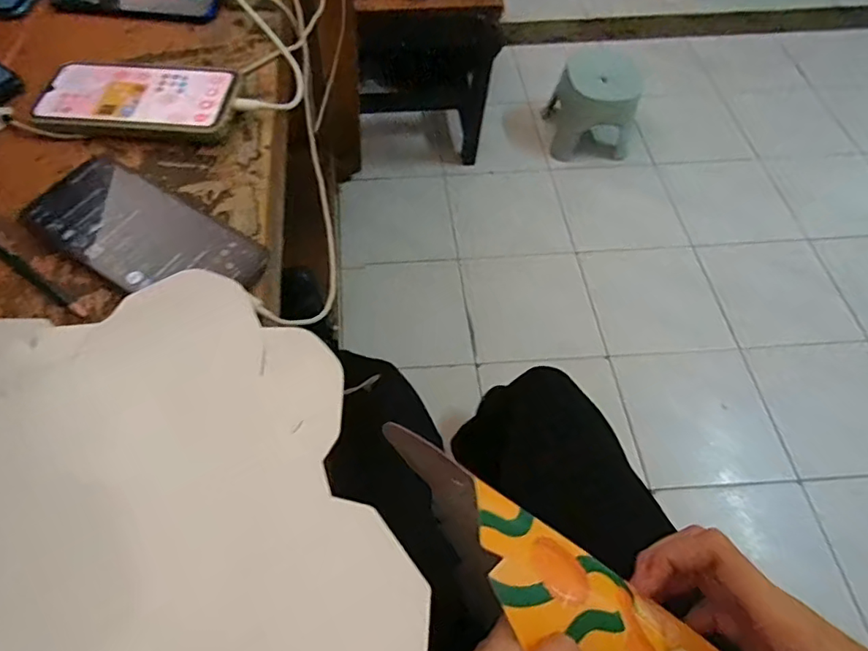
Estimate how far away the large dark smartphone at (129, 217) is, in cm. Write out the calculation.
Edges: (63, 178), (250, 288)
True size across the line of sight ~ 14.9 cm
Size in the image = sqrt((250 - 63)**2 + (288 - 178)**2) = 217 px
Focal length ~ 540 px
Distance from the camera = focal length * true size / size in the image = 540 * 14.9 / 217 = 37.1 cm
